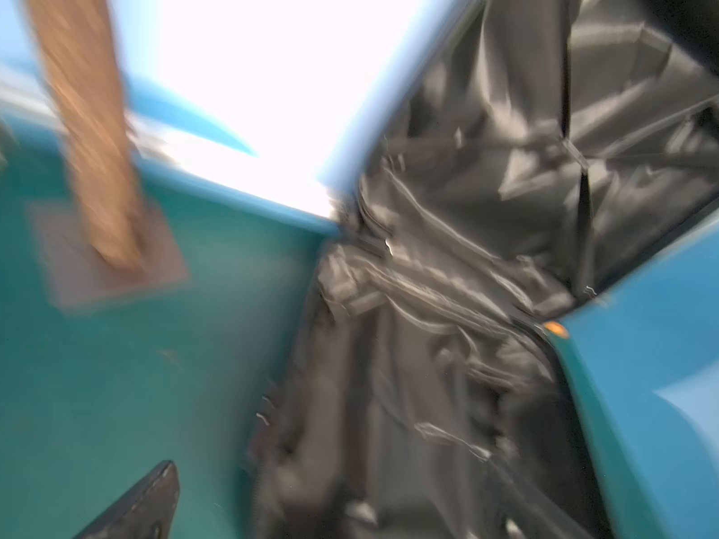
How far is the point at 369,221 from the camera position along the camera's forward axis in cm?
41.3

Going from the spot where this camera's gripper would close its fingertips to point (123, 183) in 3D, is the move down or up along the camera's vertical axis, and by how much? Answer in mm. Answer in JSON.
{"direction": "up", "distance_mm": 133}

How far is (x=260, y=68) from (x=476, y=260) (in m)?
0.370

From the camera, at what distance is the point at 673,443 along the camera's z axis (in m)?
0.586

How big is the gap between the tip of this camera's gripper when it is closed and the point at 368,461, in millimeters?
285

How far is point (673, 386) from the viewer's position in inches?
23.71

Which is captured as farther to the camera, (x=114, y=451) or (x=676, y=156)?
(x=676, y=156)

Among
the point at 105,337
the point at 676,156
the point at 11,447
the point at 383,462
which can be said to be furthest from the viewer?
the point at 676,156

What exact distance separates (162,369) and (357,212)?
29.4 centimetres

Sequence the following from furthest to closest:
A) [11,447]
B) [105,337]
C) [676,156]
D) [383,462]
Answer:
[676,156] → [383,462] → [105,337] → [11,447]

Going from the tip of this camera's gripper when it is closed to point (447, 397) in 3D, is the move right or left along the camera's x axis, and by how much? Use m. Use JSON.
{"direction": "right", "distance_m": 0.128}

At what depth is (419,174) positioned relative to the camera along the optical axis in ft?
1.326

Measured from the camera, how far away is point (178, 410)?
294 millimetres

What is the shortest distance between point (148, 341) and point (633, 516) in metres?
0.787

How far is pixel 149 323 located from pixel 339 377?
0.227m

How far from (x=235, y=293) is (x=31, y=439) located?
8.69 inches

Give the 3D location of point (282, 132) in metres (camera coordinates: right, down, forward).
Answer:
(-0.113, -0.184, 0.430)

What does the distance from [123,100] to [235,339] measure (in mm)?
251

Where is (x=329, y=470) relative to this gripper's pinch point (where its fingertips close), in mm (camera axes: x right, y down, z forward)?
(-24, 147, 219)

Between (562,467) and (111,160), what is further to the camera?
(562,467)

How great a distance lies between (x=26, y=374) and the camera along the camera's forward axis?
0.249 metres

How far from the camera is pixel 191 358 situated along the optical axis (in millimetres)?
323

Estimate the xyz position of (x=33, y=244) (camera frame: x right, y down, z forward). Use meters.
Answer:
(-0.359, -0.026, 0.302)

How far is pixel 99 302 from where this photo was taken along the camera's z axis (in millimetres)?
305

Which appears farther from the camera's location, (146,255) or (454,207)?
(454,207)

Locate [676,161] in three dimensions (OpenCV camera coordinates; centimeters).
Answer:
(37.6, -12.1, 39.5)

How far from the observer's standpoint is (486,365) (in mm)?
462
